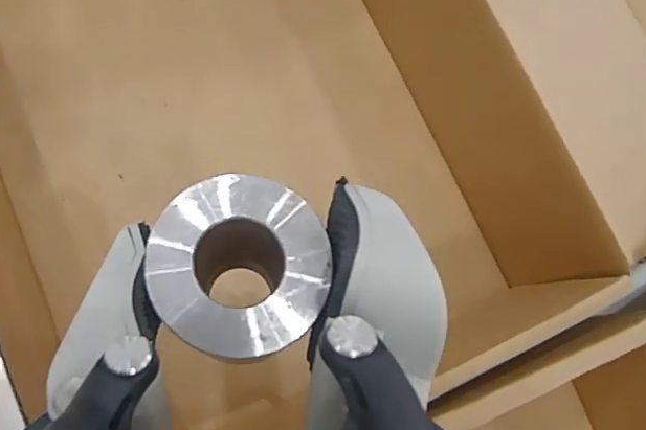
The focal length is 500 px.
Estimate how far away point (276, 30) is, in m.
0.25
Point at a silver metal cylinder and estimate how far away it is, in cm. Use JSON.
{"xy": [197, 229], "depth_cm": 11.1}
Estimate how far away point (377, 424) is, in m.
0.07
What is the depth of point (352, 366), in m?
0.08
